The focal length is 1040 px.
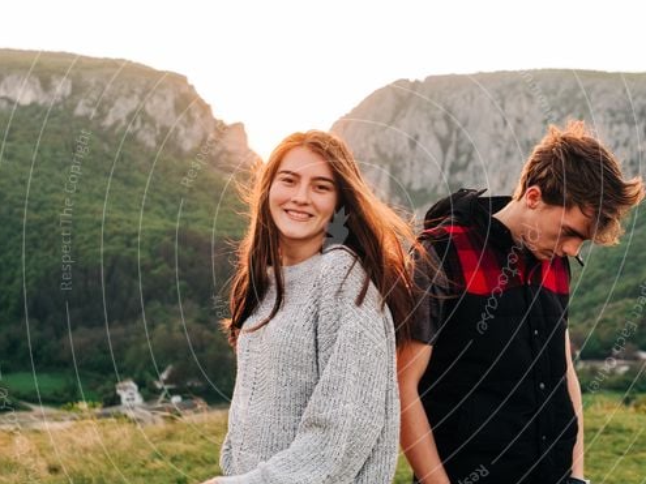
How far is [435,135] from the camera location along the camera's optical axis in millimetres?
24931

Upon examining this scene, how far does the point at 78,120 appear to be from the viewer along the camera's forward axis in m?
23.2

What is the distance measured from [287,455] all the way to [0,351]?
16983 mm

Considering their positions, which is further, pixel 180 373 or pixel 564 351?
pixel 180 373

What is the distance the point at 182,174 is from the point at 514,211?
15.3 meters

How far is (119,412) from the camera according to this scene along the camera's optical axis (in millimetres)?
12853

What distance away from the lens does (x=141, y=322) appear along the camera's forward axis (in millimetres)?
16710

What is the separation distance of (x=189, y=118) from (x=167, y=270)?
9.64 ft

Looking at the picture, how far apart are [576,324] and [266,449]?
833 inches

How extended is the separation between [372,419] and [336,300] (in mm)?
355

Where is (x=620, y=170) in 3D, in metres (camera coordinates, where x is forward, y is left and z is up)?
(3.65, -1.04, 0.25)

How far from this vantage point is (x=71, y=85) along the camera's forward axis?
22.2 m

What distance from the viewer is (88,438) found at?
1111 centimetres

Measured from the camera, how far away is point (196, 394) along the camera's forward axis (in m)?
16.9

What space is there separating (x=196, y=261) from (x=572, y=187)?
15663 mm

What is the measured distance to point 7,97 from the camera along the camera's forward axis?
22.1m

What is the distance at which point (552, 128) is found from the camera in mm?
3639

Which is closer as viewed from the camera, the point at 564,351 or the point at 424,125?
the point at 564,351

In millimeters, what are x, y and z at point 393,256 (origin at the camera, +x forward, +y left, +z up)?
(3202, -217, -44)

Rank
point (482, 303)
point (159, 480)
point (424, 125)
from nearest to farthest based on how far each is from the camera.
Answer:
point (482, 303) → point (159, 480) → point (424, 125)

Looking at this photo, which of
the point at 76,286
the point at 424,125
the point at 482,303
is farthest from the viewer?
the point at 424,125

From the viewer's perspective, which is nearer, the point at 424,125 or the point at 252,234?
the point at 252,234

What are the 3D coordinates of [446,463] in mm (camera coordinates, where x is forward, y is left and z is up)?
(3471, -416, -745)
